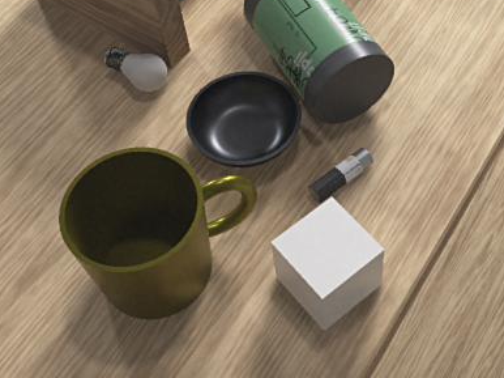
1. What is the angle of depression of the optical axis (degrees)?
58
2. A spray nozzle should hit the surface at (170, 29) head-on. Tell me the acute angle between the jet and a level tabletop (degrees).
0
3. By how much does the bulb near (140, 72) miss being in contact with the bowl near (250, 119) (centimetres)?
4
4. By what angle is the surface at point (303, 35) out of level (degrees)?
32
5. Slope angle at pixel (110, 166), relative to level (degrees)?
86
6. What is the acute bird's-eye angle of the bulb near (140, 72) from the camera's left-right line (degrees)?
31
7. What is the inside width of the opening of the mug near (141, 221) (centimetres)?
8
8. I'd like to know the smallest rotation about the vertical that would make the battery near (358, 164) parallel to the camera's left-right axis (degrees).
38
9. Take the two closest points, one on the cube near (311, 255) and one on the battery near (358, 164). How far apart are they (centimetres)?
2
